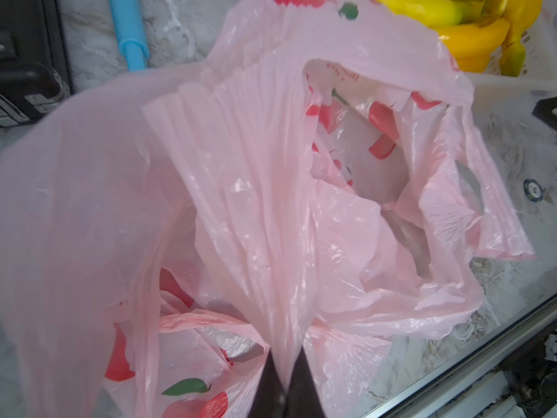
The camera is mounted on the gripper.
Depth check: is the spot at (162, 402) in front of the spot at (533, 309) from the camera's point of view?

Yep

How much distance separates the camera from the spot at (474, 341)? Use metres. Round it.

0.30 meters or so.

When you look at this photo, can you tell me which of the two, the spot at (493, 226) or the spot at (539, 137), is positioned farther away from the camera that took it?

The spot at (539, 137) is deeper.

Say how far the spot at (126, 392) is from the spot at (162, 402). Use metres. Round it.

Looks like 0.03 meters.

